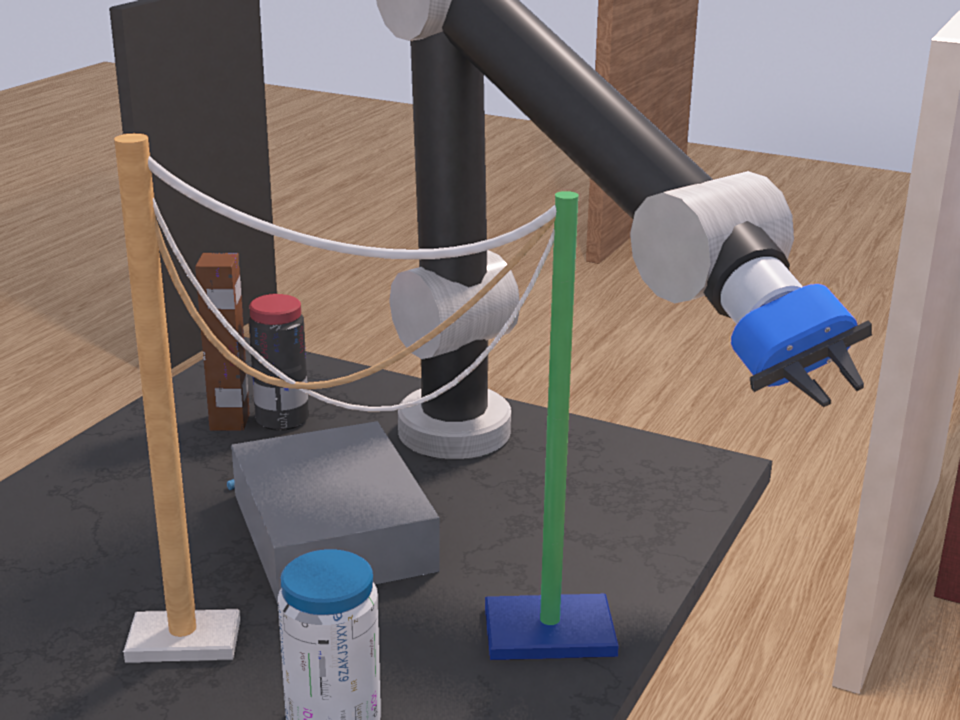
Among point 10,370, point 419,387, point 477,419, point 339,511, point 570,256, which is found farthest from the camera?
point 10,370

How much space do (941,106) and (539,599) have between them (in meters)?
1.183

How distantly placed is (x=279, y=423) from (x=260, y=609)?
338mm

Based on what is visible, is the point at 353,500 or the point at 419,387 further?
the point at 419,387

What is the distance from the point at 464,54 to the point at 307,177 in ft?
13.478

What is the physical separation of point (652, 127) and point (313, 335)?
2791 millimetres

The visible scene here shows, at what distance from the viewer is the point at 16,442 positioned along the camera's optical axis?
3.289m

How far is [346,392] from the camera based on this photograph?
1.595m

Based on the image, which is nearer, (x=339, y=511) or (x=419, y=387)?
(x=339, y=511)

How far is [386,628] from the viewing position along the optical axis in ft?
3.846

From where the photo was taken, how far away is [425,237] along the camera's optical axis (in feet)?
4.522

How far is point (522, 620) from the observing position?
3.806 feet

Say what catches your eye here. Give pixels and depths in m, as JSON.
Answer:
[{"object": "box", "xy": [335, 502], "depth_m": 1.248}]

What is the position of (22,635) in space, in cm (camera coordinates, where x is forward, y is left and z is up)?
(115.8, 40.2, -24.2)

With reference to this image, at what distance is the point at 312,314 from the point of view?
4.039 metres

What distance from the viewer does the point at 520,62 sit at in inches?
48.00

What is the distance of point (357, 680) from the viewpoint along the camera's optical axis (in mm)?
1006

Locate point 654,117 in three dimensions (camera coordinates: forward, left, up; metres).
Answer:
(4.655, -0.617, 0.858)
